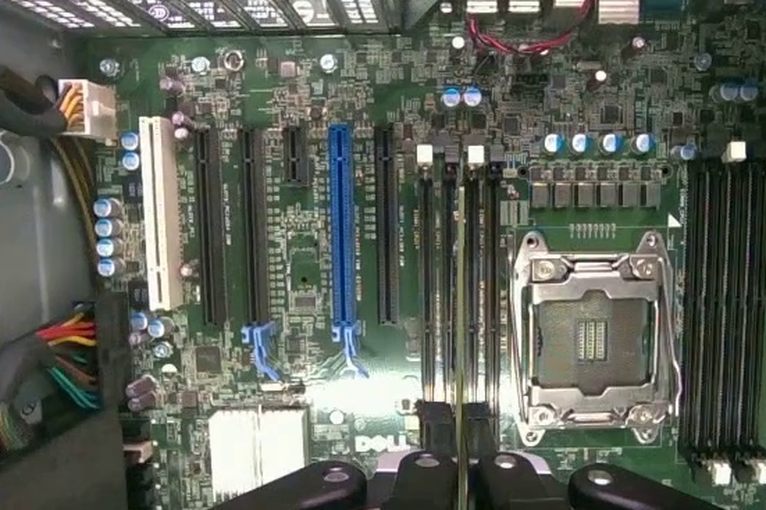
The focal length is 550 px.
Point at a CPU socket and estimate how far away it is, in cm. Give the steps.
Position in the image: (592, 349)
Edge pixels: (595, 253), (595, 427)
Size in pixels = 427 - 253 = 174 px
Actual size: about 8.4 cm
Distance = focal length * actual size / size in pixels = 550 * 8.4 / 174 = 26.6 cm
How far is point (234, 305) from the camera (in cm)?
25.9
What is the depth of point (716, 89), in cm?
25.1
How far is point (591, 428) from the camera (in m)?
0.262
